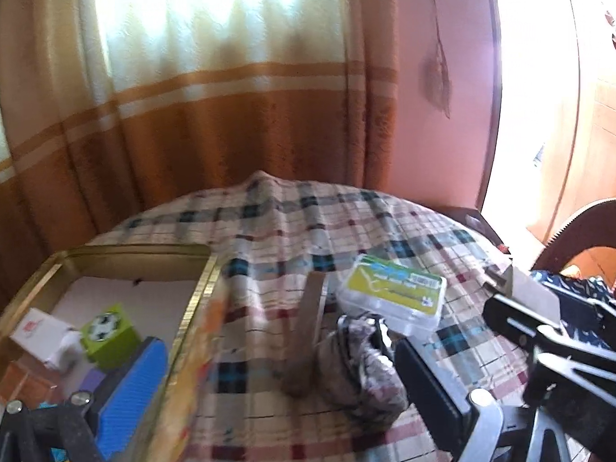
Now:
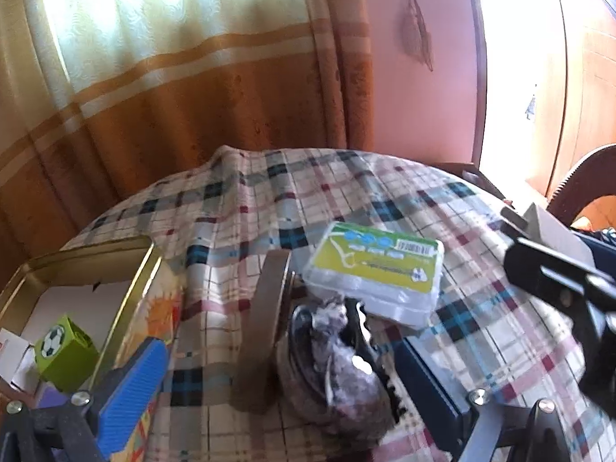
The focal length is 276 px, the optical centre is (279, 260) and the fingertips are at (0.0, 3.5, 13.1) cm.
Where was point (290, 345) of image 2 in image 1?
[336, 343]
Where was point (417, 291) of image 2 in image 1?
[424, 313]
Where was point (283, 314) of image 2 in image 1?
[322, 323]
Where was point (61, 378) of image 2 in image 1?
[107, 362]
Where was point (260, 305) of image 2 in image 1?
[305, 315]
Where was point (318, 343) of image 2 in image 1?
[354, 344]
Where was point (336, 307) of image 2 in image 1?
[366, 319]
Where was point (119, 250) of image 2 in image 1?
[174, 253]
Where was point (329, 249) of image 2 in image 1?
[359, 276]
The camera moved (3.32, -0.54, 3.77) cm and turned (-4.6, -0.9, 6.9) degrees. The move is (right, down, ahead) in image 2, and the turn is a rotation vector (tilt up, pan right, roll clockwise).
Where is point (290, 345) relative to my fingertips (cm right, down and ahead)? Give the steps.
Match in image 1: (336, 343)
Lens distortion: small
Without the rotation = (336, 343) rotated by (4.6, 0.9, -6.9) degrees = (347, 312)
Disparity in x = 347 - 290 = 57 px
Pixels from centre = 347 - 279 = 68 px
Depth = (focal length · move right - pixels from centre · move ahead) / disparity = (276 · 3.32 - 68 · 3.77) / 57 = (916.32 - 256.36) / 57 = 659.96 / 57 = 11.6 cm
Right of the camera = (x - centre x) · depth / focal length = (290 - 279) · 11.6 / 276 = 0.5 cm
Down from the camera = (y - centre y) · depth / focal length = (345 - 260) · 11.6 / 276 = 3.6 cm
Offset = (right, down, depth) - fingertips = (0.5, 3.6, 11.6) - (0.0, 3.5, 13.1) = (0.5, 0.1, -1.5) cm
Between the fingers? yes
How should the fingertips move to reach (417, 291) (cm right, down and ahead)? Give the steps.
Match in image 1: (424, 313)
Lens distortion: too large to triangulate
Depth by eye ≈ 12.7 cm
Right of the camera ≈ 7.0 cm
Down from the camera ≈ 1.5 cm
Offset = (right, down, depth) - fingertips = (7.0, 1.5, 12.7) - (0.0, 3.5, 13.1) = (7.0, -2.0, -0.4) cm
Between the fingers? no
